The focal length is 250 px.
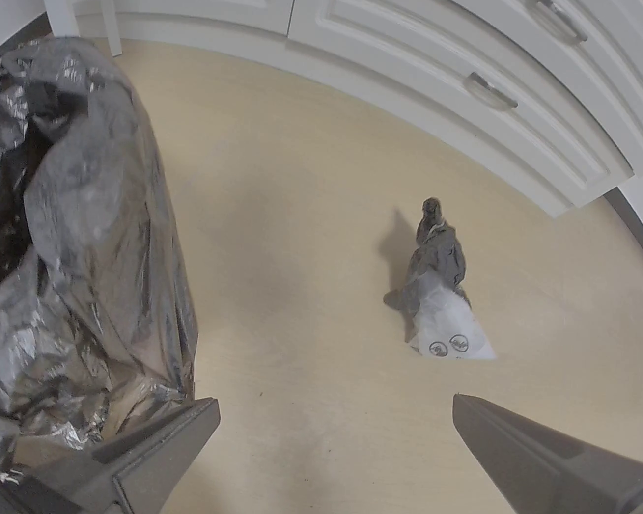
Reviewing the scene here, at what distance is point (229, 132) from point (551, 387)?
2.559ft

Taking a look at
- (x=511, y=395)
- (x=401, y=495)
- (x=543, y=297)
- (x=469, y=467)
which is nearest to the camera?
(x=401, y=495)

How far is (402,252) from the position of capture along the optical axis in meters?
0.385

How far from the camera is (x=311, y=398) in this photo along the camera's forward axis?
0.277 metres

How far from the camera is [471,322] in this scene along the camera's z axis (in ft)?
0.907

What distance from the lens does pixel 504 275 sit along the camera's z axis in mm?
425

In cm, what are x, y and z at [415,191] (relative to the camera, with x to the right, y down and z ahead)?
(17.1, -12.1, 44.3)

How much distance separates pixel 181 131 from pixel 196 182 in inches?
4.69

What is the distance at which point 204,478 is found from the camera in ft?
0.692

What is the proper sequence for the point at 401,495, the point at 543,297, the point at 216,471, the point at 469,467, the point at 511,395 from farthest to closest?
the point at 543,297
the point at 511,395
the point at 469,467
the point at 401,495
the point at 216,471

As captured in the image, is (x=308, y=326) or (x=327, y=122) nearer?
(x=308, y=326)

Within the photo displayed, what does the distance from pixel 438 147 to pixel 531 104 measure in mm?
215

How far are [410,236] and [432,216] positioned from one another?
0.291ft

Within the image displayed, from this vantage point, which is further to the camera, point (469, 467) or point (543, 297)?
point (543, 297)

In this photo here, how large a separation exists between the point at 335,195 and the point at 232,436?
0.359 m

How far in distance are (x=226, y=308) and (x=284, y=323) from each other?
73 mm

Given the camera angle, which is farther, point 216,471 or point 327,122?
point 327,122

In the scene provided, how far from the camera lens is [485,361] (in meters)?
0.346

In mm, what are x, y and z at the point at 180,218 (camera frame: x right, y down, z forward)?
(-194, -54, 326)

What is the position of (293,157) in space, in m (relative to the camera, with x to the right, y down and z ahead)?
(-0.047, -0.163, 0.407)

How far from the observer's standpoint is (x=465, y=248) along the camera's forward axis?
42.2 centimetres

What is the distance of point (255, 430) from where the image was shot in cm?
24.9

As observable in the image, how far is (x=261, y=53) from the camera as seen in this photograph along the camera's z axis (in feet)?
1.543
